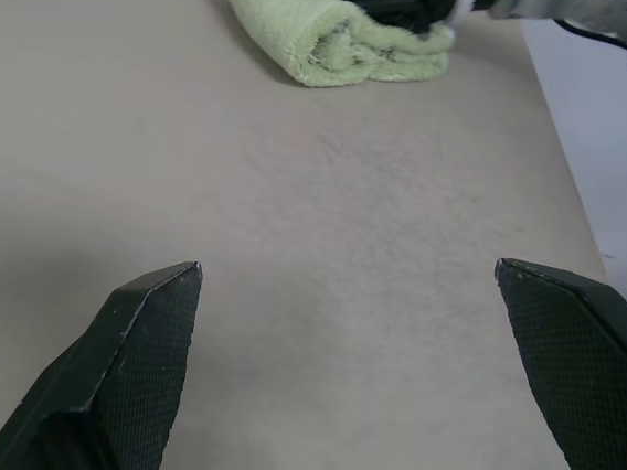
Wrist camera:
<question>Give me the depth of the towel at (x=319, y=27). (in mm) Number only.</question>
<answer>249</answer>
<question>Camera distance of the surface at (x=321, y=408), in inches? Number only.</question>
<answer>6.6</answer>
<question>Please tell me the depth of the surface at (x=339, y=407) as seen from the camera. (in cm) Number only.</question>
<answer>17.0</answer>
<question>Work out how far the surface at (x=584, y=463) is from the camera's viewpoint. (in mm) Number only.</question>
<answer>71</answer>
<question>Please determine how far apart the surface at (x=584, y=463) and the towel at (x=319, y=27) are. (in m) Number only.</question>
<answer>0.241</answer>
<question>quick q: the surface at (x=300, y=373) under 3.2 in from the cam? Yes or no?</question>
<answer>no</answer>
